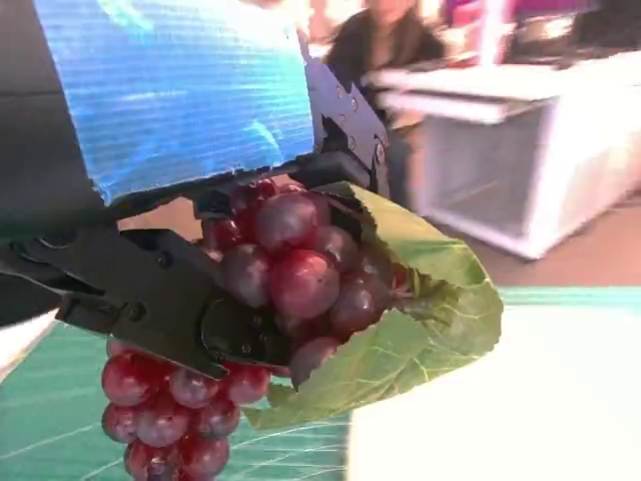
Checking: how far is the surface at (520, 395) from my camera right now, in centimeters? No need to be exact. around 25 cm
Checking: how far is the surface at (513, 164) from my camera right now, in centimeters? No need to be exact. around 177 cm
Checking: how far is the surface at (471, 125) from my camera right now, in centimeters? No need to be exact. around 190 cm
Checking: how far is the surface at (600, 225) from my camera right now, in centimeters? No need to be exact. around 206 cm
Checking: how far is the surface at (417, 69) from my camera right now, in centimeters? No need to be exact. around 161 cm
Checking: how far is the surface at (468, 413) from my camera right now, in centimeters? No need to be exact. around 24 cm
